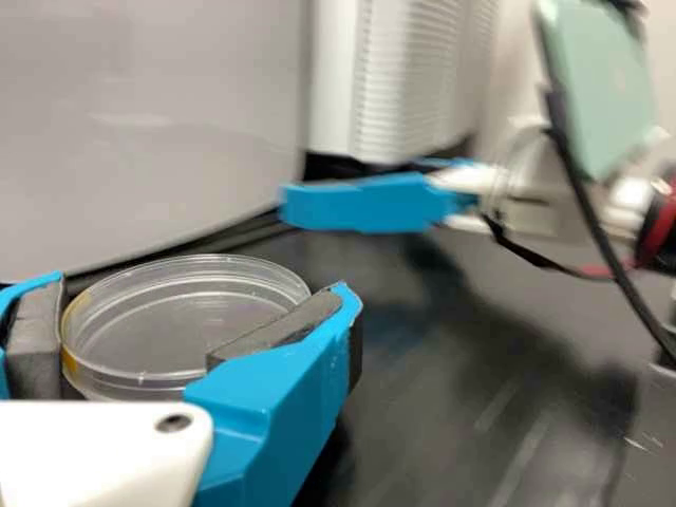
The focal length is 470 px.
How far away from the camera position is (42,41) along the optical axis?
0.21m

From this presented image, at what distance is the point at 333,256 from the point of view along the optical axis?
312mm

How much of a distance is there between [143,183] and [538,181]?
0.21 metres

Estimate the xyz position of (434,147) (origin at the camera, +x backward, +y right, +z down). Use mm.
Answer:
(-500, 105, -107)

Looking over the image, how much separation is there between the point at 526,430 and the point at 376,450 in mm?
57

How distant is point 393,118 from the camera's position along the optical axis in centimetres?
39.5

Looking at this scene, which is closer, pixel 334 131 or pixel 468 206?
pixel 468 206

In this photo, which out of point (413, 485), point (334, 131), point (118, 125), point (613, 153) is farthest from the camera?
point (334, 131)

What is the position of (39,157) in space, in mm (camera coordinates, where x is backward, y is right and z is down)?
(-222, -137, -43)

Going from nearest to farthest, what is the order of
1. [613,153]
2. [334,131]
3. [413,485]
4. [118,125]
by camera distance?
[413,485], [613,153], [118,125], [334,131]

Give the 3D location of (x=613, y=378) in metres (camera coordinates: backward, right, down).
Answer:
(-0.205, 0.120, 0.055)

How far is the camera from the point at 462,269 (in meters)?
0.30

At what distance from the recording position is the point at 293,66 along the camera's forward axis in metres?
0.37

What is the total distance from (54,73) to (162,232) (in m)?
0.11

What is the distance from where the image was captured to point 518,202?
0.827 ft

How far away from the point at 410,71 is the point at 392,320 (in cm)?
23.6

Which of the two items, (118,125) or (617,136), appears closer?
(617,136)

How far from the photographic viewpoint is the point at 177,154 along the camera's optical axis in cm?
29.2

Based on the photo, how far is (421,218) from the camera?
27.7cm

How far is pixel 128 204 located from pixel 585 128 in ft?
0.76

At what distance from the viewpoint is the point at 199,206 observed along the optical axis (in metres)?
0.32

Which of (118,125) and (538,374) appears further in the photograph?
(118,125)

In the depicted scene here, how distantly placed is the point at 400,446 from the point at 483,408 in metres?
0.04
